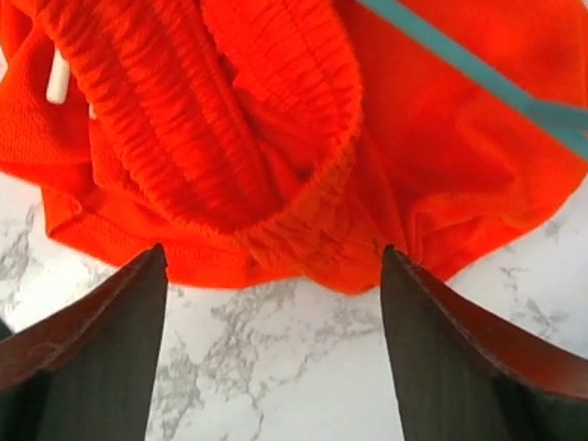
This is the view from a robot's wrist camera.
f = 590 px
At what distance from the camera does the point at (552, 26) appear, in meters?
0.225

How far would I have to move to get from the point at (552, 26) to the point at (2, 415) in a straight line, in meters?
0.229

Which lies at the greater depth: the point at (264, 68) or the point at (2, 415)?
point at (264, 68)

